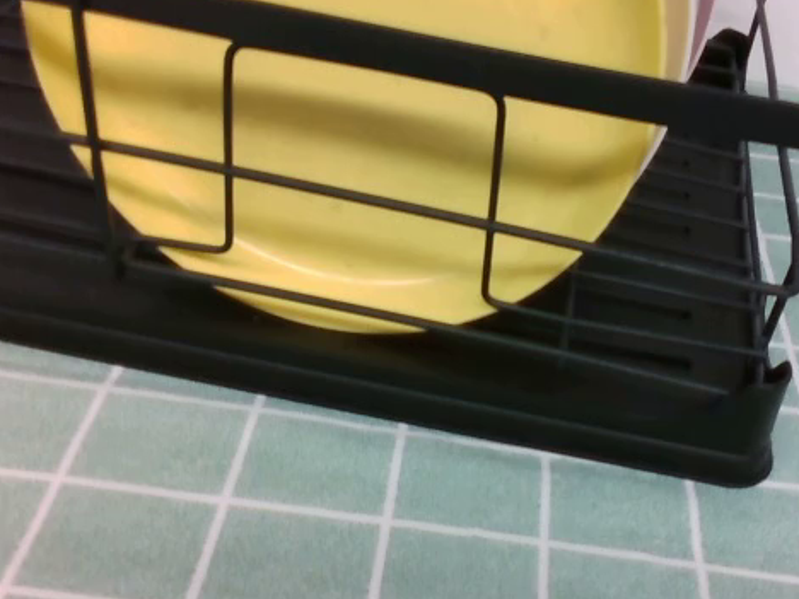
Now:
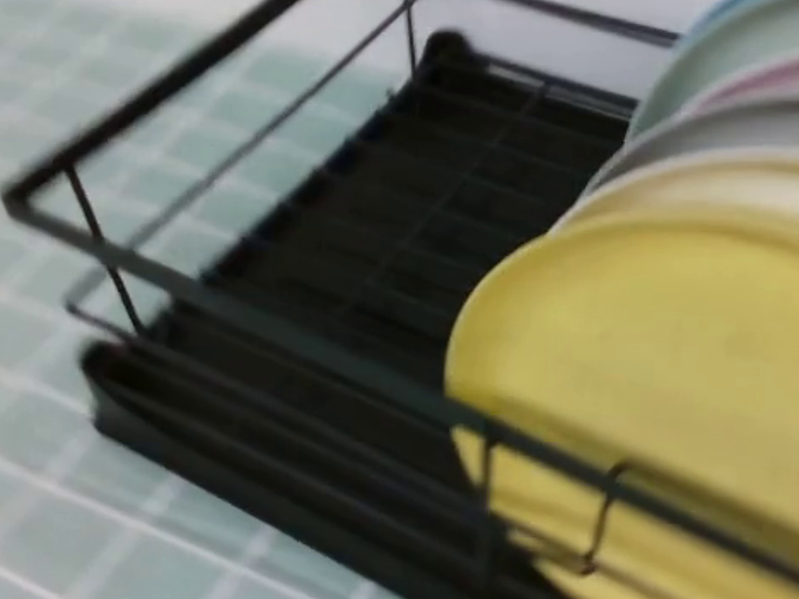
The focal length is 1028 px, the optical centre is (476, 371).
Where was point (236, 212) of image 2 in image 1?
out of view
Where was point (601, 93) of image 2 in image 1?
out of view
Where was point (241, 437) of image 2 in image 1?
out of view
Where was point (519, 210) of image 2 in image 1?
hidden
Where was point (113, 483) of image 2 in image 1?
out of view
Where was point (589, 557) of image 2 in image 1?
[220, 229]
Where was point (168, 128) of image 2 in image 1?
out of view
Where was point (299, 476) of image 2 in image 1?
out of view
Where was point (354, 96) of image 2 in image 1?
out of view
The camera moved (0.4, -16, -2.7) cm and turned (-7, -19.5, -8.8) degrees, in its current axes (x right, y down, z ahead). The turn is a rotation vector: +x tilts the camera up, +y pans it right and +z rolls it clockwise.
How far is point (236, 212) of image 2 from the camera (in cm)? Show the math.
Same point in image 1: out of view, so can't triangulate
Depth by eye ≈ 54.3 cm
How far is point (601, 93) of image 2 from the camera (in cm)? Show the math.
Same point in image 1: out of view, so can't triangulate
Depth by eye ≈ 58.1 cm
